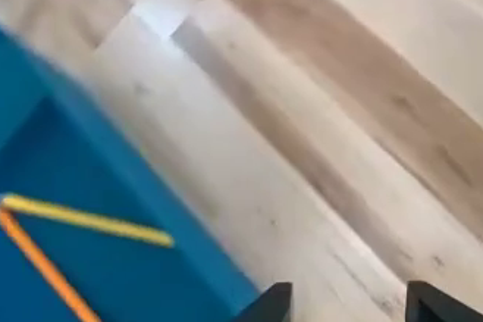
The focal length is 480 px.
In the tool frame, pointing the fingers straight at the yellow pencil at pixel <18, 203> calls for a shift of 0.218 m left and 0.051 m down.
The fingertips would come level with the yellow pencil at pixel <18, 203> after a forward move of 0.221 m.
